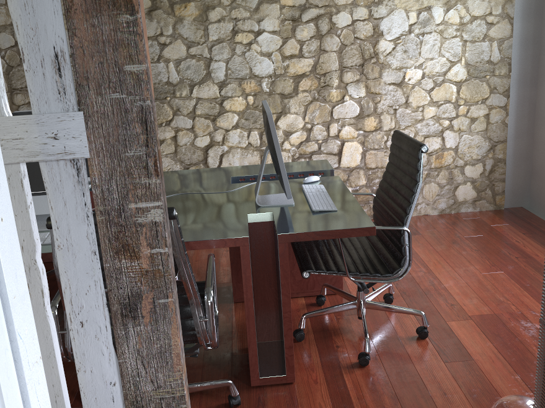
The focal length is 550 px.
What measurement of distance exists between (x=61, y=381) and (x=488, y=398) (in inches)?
68.5

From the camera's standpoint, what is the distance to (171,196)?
9.73 ft

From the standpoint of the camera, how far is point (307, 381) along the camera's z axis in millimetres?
2560

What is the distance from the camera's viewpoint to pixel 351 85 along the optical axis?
13.9 feet

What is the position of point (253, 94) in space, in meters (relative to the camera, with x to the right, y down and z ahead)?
(-0.14, -0.85, 4.22)

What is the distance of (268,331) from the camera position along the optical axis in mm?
2794

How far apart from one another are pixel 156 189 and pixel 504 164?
150 inches

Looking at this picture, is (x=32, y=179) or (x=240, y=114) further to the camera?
(x=240, y=114)

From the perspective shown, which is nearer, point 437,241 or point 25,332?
point 25,332

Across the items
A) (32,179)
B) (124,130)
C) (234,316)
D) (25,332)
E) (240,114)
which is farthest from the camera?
(240,114)

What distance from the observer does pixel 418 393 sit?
2.43 metres

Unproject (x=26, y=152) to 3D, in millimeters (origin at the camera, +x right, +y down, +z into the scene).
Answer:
(-620, -130, 1383)

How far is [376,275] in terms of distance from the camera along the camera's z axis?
8.49 feet

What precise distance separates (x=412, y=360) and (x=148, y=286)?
1614 mm

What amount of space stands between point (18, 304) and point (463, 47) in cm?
394

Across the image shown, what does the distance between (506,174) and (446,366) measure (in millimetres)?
2488

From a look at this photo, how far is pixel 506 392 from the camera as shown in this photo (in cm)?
240

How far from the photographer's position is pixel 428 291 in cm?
332

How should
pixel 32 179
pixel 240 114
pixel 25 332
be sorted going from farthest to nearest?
pixel 240 114 → pixel 32 179 → pixel 25 332

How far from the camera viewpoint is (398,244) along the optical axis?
2.61 metres

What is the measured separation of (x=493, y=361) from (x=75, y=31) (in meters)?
2.31

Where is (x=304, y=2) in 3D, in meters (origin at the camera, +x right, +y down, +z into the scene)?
(0.24, -1.50, 4.04)
